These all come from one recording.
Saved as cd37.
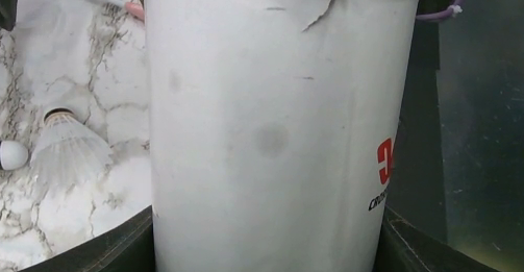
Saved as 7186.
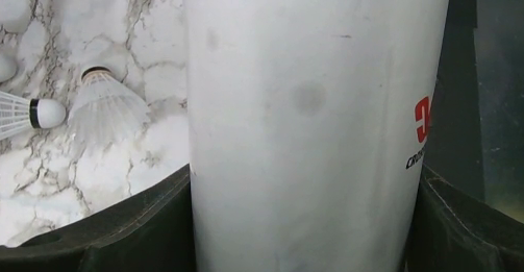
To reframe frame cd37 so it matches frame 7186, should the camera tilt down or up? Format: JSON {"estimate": "down"}
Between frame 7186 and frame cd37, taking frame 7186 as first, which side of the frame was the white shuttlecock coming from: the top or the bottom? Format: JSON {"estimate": "the top"}
